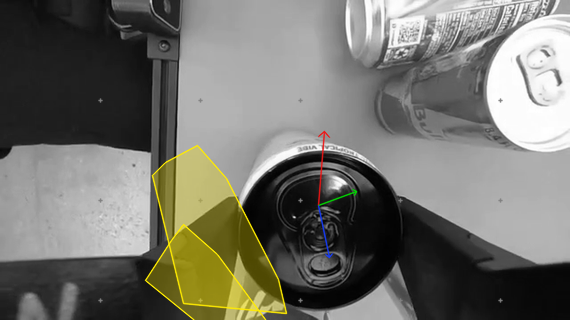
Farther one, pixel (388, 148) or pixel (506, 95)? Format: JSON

{"value": "pixel (388, 148)"}

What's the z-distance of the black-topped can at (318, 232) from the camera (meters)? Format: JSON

{"value_m": 0.094}

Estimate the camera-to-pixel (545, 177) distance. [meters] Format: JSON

{"value_m": 0.245}

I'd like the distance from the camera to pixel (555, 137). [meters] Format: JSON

{"value_m": 0.115}

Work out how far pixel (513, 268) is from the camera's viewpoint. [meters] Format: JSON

{"value_m": 0.056}

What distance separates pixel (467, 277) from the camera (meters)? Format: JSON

{"value_m": 0.063}

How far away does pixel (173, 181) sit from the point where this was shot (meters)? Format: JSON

{"value_m": 0.234}

